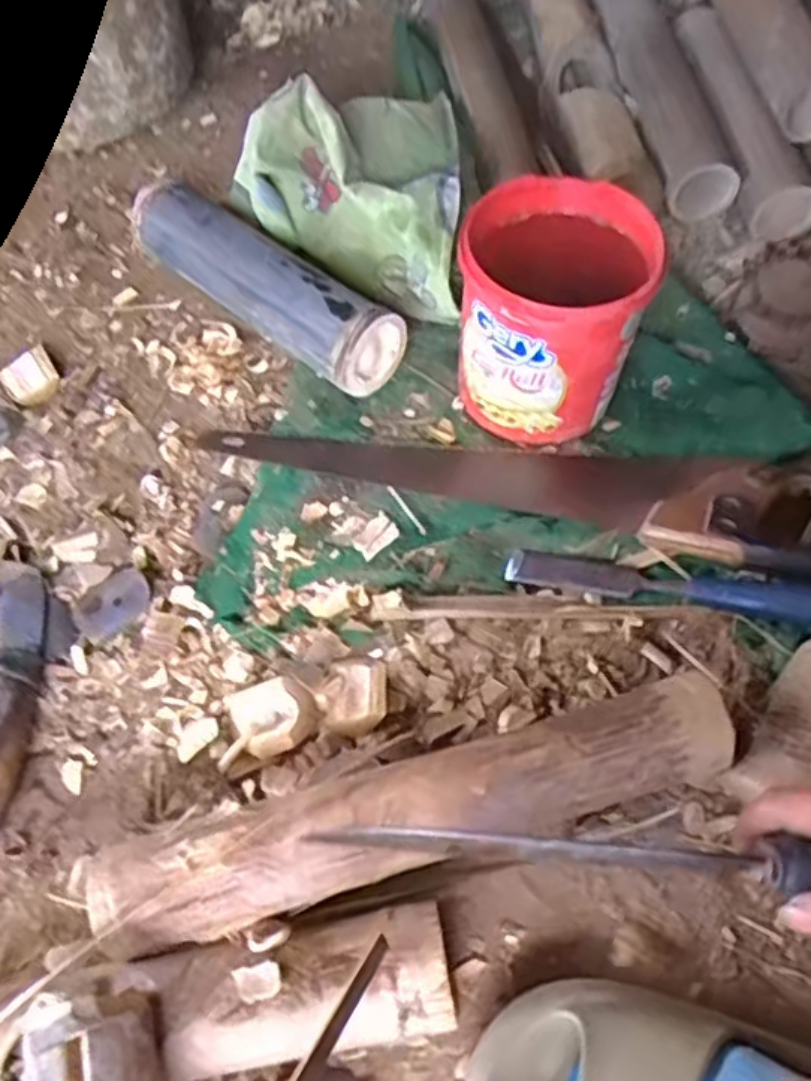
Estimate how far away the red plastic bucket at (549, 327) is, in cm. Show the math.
Opposite edges: (562, 176), (560, 445)
Actual span ≈ 21.0 cm
Apparent span = √((562 - 560)² + (445 - 176)²) = 269 px
Focal length ≈ 860 px
Depth = focal length · actual span / apparent span = 860 · 21.0 / 269 = 67.1 cm
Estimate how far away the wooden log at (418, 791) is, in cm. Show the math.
Opposite edges: (88, 914), (732, 719)
Actual span ≈ 42.1 cm
Apparent span = √((732 - 88)² + (914 - 719)²) = 673 px
Depth = focal length · actual span / apparent span = 860 · 42.1 / 673 = 53.8 cm
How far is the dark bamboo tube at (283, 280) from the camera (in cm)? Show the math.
Opposite edges: (131, 205), (396, 370)
Actual span ≈ 27.8 cm
Apparent span = √((396 - 131)² + (370 - 205)²) = 312 px
Depth = focal length · actual span / apparent span = 860 · 27.8 / 312 = 76.6 cm
